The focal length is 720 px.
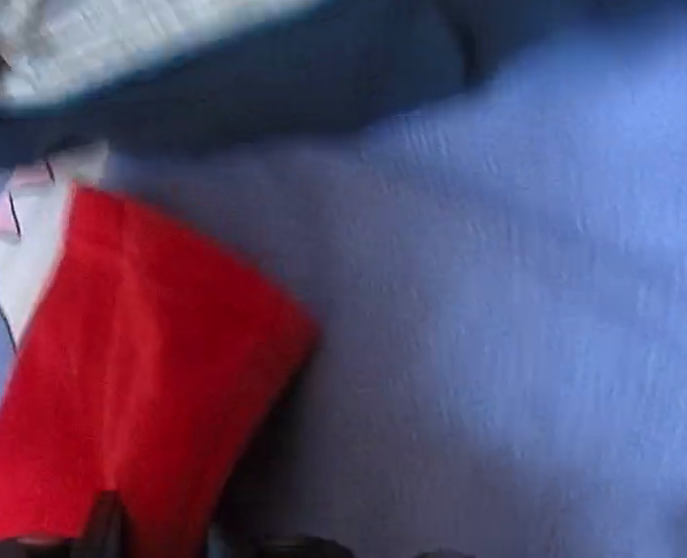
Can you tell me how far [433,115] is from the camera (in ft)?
0.565

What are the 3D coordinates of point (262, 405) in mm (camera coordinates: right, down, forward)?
(-16, 26, 148)

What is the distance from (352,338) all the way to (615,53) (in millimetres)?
88

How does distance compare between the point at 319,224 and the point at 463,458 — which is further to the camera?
the point at 319,224

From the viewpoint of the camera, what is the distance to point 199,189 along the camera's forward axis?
0.686ft

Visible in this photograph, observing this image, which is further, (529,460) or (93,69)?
(93,69)

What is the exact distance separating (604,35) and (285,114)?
8.8 centimetres

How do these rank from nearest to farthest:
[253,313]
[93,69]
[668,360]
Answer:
1. [668,360]
2. [253,313]
3. [93,69]

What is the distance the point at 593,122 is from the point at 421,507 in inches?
3.42

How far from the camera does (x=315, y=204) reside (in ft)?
0.600

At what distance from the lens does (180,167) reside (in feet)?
0.713

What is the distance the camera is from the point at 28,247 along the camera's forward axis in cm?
25.4

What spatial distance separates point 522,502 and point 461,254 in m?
0.053

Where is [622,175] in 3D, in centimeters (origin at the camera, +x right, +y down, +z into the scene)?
(5.8, -2.1, 14.1)

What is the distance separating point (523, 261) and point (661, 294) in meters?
0.030

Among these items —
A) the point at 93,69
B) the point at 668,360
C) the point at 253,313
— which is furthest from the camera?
the point at 93,69

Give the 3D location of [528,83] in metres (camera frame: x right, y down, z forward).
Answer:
(0.044, -0.044, 0.161)

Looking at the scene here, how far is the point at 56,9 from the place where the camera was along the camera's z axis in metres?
0.181

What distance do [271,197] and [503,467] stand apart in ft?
0.314

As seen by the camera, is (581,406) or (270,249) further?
(270,249)

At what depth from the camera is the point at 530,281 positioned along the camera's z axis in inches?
5.69

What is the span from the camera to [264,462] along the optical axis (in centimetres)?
15.7

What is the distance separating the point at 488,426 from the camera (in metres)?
0.138
